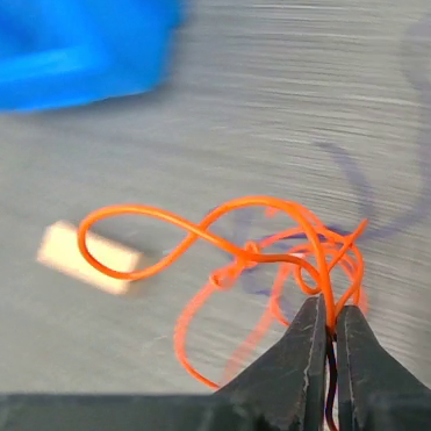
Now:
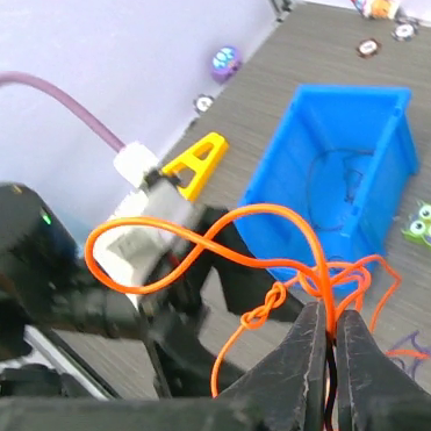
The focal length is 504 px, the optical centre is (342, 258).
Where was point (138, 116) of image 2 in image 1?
out of view
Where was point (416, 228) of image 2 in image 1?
out of view
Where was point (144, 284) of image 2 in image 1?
moved
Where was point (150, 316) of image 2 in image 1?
moved
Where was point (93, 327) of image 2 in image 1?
moved
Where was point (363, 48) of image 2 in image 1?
out of view
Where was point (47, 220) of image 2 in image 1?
moved
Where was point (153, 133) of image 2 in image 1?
out of view
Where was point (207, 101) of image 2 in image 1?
out of view
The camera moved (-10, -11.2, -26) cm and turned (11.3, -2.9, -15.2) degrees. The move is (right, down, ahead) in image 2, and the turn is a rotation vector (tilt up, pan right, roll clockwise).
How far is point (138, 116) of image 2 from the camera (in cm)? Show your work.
Same point in image 1: out of view, so can't triangulate
Depth ≈ 85.5 cm
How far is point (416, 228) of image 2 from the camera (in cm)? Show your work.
Same point in image 1: out of view, so can't triangulate
Depth ≈ 60.2 cm
